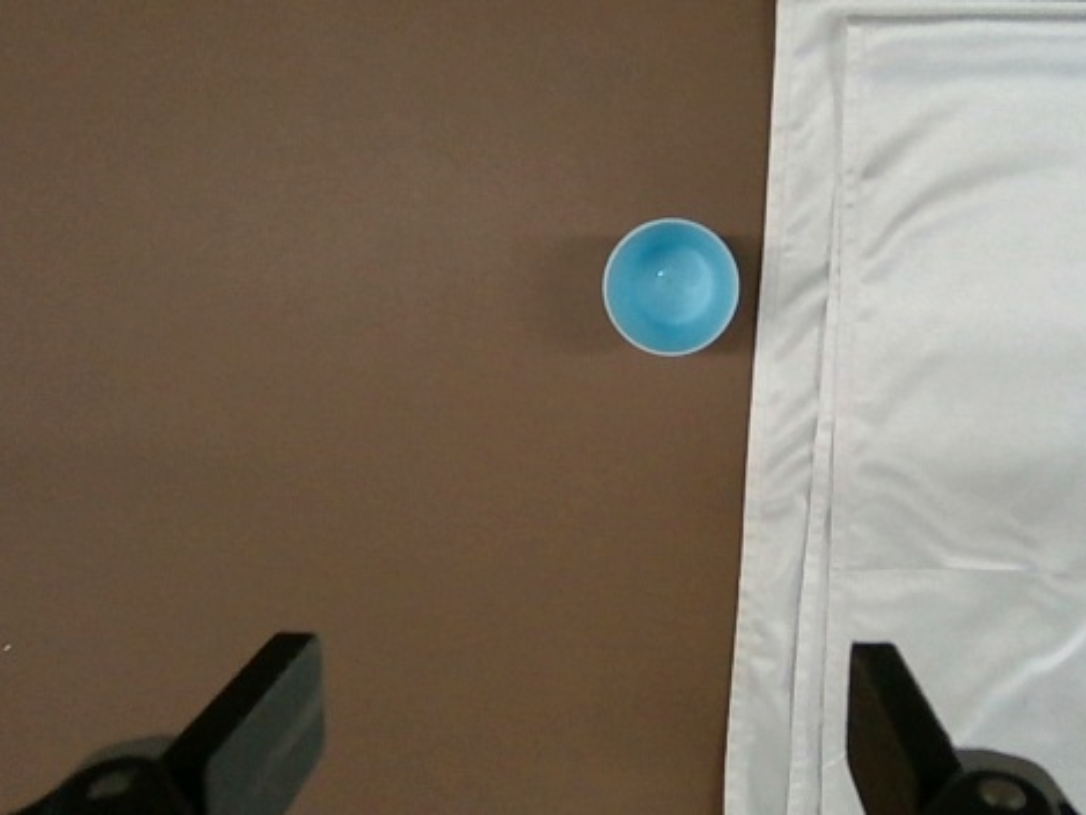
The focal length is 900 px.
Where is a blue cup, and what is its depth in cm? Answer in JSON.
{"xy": [670, 285], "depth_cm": 58.1}
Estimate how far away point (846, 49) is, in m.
0.568
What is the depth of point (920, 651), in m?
0.595
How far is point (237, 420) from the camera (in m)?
0.609
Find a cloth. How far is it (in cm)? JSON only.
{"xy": [1066, 401], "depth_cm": 57.9}
